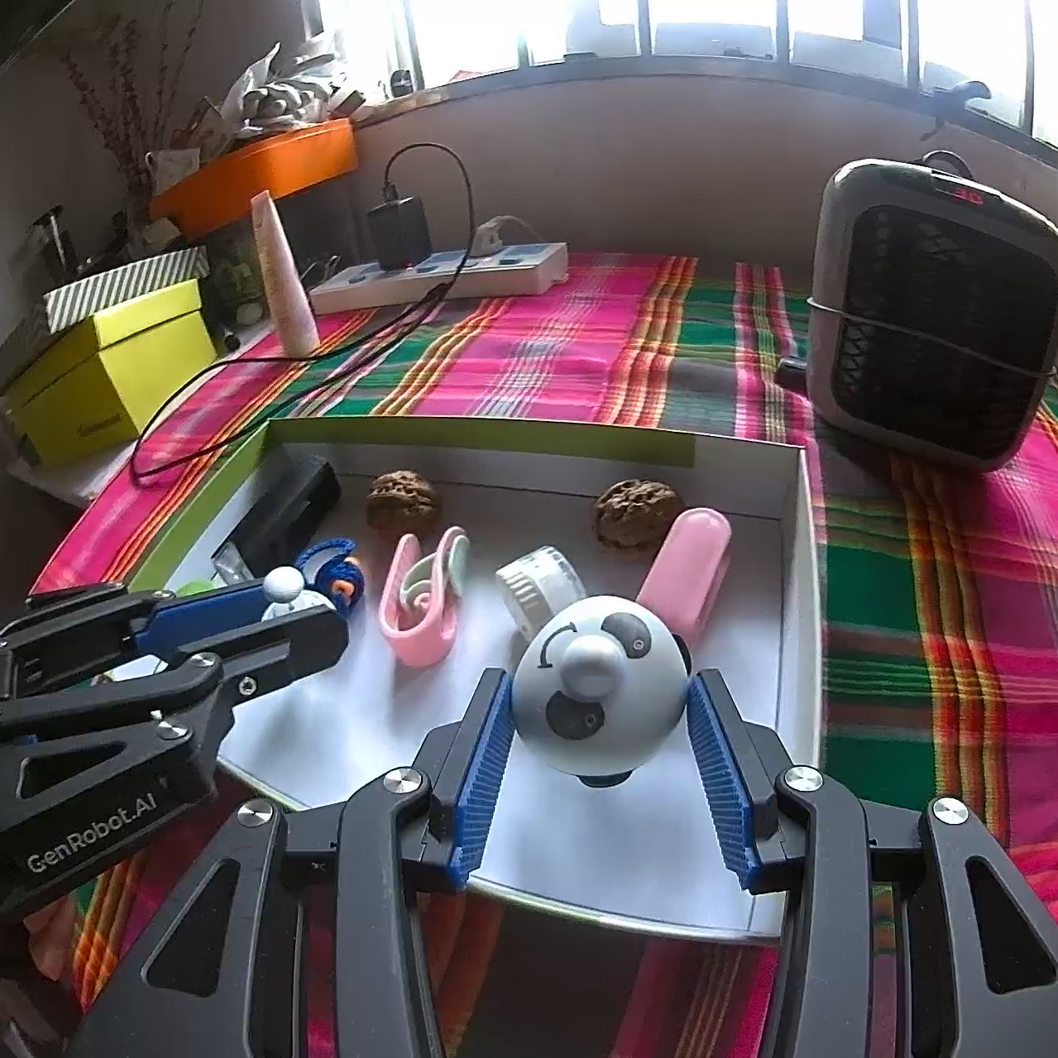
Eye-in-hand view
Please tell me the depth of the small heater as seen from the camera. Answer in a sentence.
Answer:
It's roughly 14.4 cm from the lens.
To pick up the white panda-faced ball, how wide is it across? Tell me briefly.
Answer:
Maybe 3.9 cm.
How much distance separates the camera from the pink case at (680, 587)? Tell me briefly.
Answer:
Roughly 14.1 cm from the viewpoint.
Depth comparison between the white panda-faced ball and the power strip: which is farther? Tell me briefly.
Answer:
Farther: the power strip
